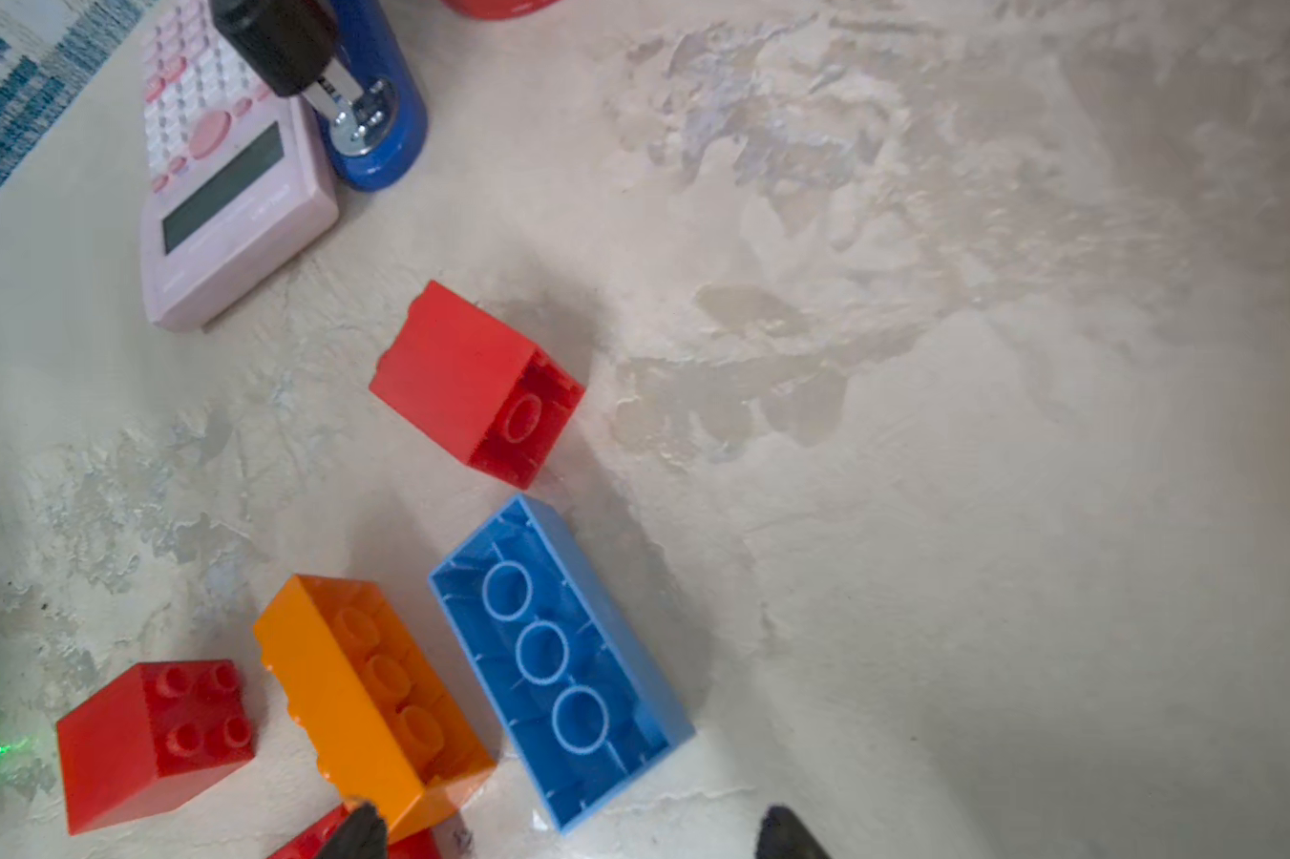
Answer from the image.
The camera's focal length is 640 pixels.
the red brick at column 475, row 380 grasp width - 32 millimetres
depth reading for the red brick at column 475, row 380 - 158 millimetres
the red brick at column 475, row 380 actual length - 50 millimetres
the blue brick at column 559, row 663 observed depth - 154 millimetres
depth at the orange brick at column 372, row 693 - 158 millimetres
